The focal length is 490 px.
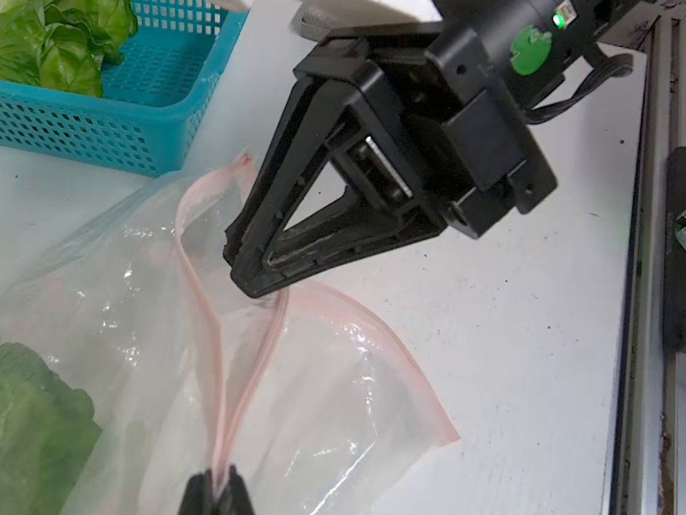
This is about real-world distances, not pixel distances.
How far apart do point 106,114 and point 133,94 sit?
0.172 metres

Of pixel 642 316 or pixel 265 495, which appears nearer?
pixel 265 495

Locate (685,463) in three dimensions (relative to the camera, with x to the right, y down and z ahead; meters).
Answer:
(0.203, 0.118, 0.380)

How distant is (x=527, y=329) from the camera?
409mm

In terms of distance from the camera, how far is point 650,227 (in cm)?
48.0

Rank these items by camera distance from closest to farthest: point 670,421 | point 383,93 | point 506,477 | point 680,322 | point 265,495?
point 383,93
point 265,495
point 506,477
point 670,421
point 680,322

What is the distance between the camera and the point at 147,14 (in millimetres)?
510

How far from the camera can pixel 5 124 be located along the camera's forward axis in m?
0.374

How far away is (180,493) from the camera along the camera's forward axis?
0.268 m

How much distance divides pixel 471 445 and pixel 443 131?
0.247m

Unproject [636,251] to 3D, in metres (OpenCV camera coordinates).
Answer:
(0.224, -0.007, 0.466)

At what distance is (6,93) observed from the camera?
310mm

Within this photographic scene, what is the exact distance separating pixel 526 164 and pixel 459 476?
22.6cm

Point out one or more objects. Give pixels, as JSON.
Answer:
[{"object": "turquoise mesh basket", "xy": [58, 127]}]

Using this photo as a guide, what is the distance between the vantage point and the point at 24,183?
394mm

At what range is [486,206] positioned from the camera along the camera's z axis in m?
0.185

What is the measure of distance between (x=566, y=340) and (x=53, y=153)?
0.451 meters

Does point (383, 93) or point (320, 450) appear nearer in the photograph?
point (383, 93)
